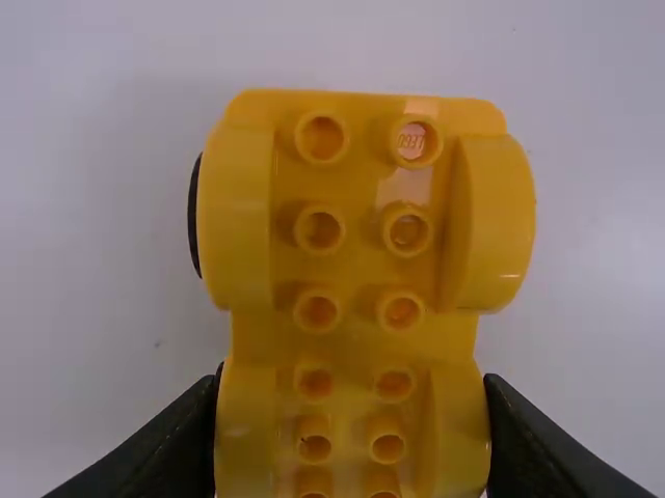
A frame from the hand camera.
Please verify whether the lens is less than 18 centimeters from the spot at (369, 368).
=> yes
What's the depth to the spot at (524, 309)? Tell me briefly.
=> Somewhere near 12.2 centimeters.
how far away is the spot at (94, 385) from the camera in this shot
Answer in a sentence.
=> The camera is 11.8 centimeters from the spot at (94, 385).
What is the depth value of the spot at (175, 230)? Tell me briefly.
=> Depth: 11.0 centimeters.
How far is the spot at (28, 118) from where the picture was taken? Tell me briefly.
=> Around 10.2 centimeters.
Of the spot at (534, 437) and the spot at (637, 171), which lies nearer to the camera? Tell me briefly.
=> The spot at (534, 437).
